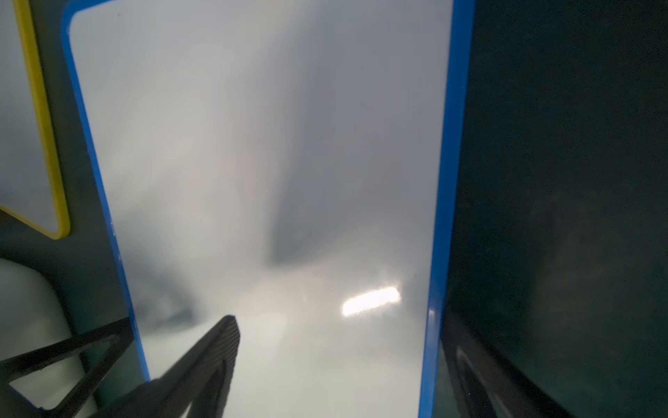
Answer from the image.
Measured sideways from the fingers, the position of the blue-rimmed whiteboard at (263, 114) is 0.03 meters left.
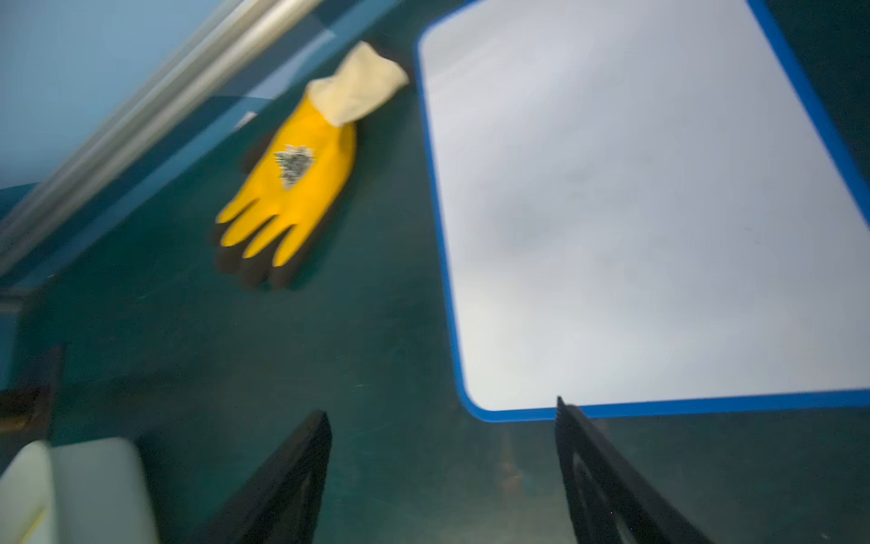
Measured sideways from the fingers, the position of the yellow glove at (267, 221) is 0.16 meters left.
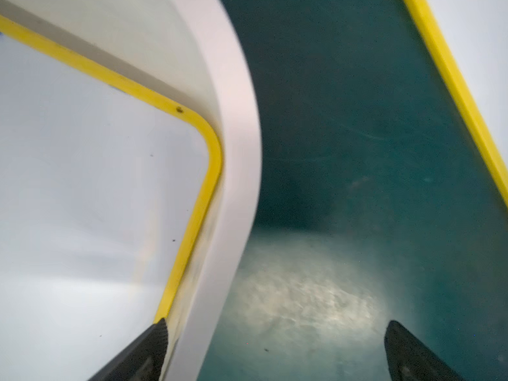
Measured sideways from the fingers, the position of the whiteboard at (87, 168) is 0.09 meters left.
